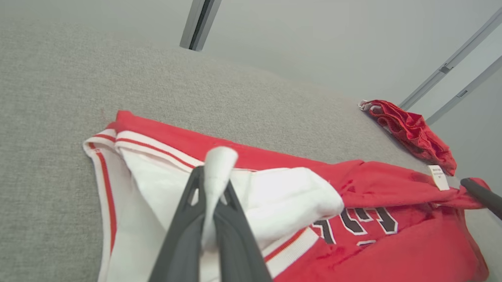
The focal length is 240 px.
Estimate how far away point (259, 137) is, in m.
0.271
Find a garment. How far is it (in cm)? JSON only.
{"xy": [377, 259], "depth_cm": 19.7}
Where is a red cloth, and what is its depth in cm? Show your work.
Pixel: (406, 124)
Edge pixels: (377, 99), (455, 168)
Apparent span = √((455 − 377)² + (168 − 99)²) = 104 px
Actual span ≈ 18.9 cm
Distance = focal length × actual span ÷ apparent span = 240 × 18.9 ÷ 104 = 43.6 cm
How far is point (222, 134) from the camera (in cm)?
25.0
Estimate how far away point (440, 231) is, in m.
0.257
